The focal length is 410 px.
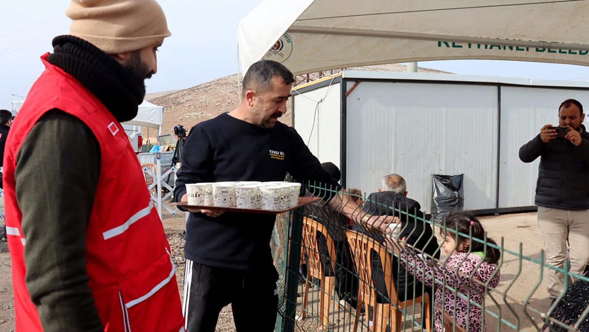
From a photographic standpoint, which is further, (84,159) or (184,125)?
(184,125)

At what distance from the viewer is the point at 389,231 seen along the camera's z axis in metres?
1.74

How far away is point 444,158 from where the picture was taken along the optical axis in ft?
27.3

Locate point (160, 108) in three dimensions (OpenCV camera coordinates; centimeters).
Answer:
(-498, -214, 1510)

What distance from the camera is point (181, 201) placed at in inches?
79.8

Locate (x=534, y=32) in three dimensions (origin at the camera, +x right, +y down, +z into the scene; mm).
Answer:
(2392, -1329, 4079)

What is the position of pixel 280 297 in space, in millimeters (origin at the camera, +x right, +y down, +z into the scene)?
(-112, 1050, 3249)

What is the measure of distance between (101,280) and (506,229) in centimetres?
785

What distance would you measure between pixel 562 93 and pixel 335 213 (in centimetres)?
868

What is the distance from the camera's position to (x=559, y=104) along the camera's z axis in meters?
8.67

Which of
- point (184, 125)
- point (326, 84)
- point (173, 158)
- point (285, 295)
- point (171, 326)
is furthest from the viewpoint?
point (184, 125)

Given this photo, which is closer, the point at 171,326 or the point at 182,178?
the point at 171,326

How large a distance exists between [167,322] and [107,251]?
36 centimetres

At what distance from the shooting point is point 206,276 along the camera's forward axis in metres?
2.12

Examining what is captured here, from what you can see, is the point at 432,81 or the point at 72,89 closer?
the point at 72,89

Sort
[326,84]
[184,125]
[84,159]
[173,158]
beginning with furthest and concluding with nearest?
[184,125], [173,158], [326,84], [84,159]

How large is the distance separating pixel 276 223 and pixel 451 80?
5.74 m

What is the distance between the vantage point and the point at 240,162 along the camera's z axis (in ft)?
7.29

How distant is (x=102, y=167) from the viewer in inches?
42.1

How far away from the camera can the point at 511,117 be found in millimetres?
8570

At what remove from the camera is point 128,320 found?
115 centimetres

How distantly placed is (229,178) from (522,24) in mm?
3401

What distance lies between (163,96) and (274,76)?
3075 inches
